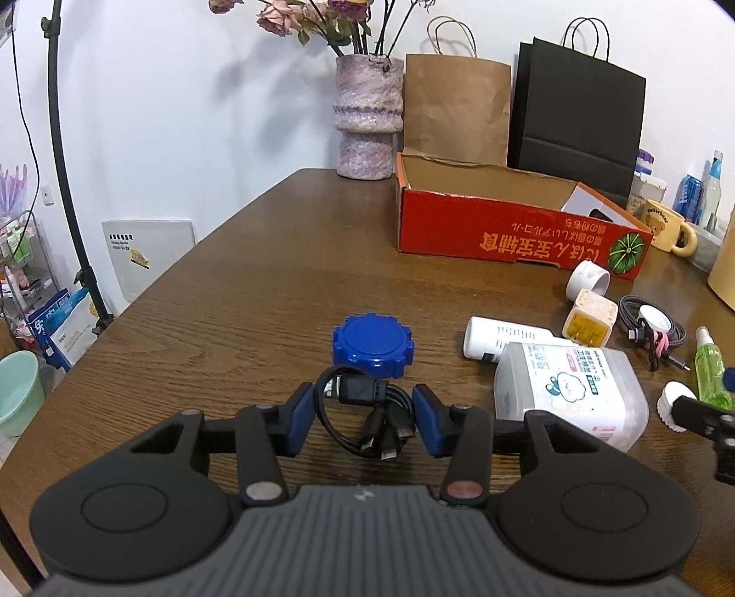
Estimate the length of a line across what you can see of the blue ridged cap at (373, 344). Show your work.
Real size ≈ 5.2 cm
Edge pixels: (333, 337), (413, 352)
Apparent size = √((413 − 333)² + (352 − 337)²) = 81 px
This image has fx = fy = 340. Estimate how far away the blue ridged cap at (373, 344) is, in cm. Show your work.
Distance from the camera = focal length × real size ÷ apparent size = 340 × 5.2 ÷ 81 = 21.8 cm
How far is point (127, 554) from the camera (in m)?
0.03
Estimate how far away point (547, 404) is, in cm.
14.1
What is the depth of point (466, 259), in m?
0.35
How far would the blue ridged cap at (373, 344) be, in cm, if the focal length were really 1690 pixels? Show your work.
Distance from the camera = focal length × real size ÷ apparent size = 1690 × 5.2 ÷ 81 = 108.5 cm
